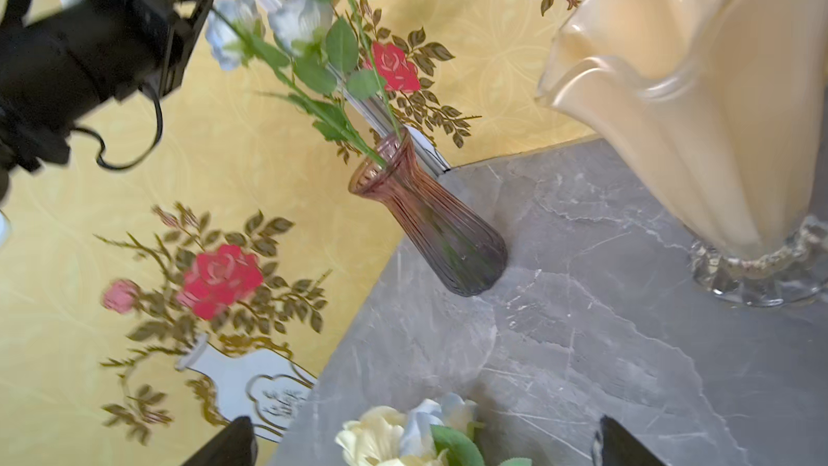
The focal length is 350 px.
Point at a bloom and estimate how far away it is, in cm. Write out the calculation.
Pixel: (222, 277)
Endpoints: (201, 254), (232, 303)
Size in the image = sqrt((232 - 201)**2 + (303 - 254)**2) = 58 px
True size ~ 9.4 cm
Depth = focal length * true size / size in the image = 350 * 9.4 / 58 = 56.7 cm
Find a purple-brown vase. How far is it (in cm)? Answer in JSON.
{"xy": [458, 242], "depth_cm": 44.1}
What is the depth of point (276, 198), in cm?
66.0
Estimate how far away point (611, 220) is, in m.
0.402
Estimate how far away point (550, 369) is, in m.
0.342
